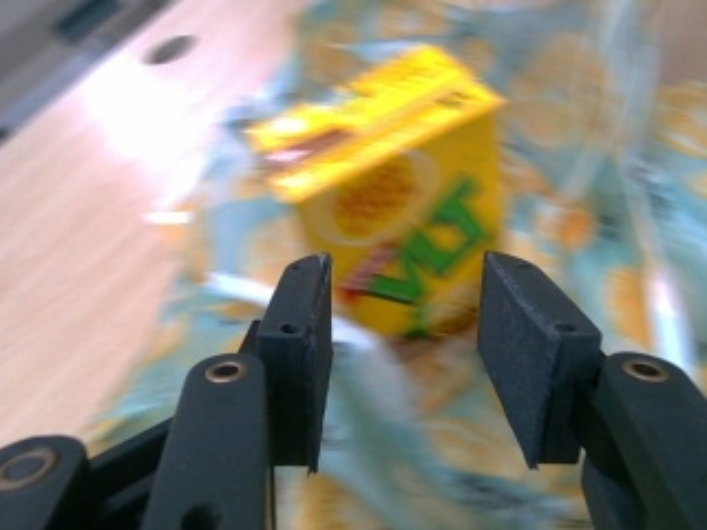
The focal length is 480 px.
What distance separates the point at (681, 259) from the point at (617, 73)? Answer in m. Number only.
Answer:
0.128
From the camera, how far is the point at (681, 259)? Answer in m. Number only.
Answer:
0.193
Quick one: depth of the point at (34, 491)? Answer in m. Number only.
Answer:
0.051
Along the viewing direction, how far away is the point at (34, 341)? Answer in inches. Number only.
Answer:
11.1
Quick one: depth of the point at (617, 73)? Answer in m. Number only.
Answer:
0.265
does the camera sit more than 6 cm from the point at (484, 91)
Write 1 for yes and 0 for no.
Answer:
1
